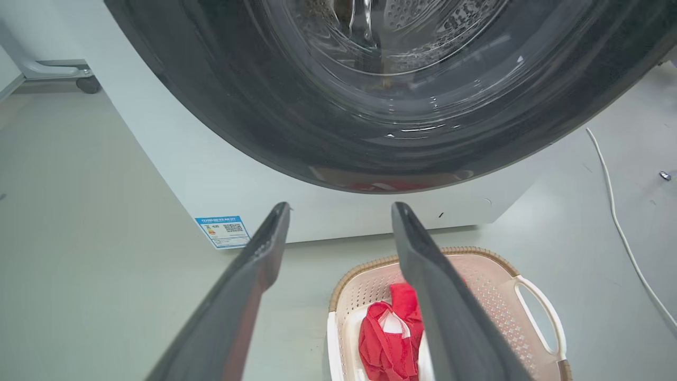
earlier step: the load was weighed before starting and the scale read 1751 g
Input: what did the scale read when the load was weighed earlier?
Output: 1751 g
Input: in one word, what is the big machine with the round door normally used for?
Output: washing
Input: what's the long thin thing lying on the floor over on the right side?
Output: a white cable
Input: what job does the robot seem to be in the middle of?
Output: it seems to be doing laundry, moving clothes between the basket and the washer.
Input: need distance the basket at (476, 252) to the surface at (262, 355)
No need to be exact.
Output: Roughly 38 cm
